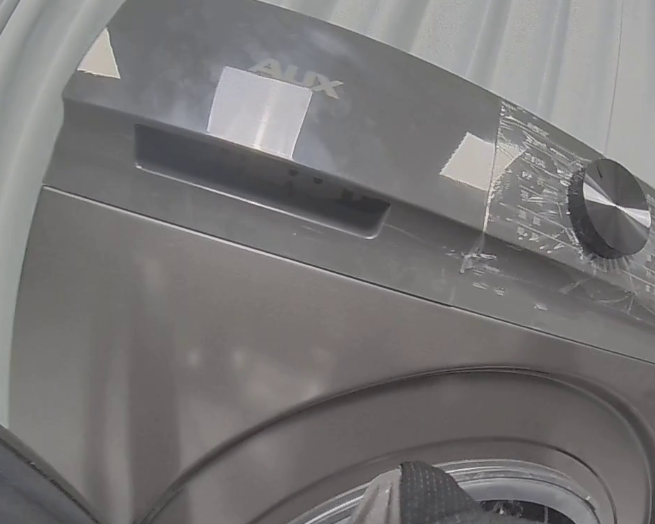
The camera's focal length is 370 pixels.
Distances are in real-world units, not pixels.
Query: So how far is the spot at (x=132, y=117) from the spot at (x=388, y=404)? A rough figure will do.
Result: approx. 7 inches
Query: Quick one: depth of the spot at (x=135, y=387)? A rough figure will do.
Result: approx. 7 inches
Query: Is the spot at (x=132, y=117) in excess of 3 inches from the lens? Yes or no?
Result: yes
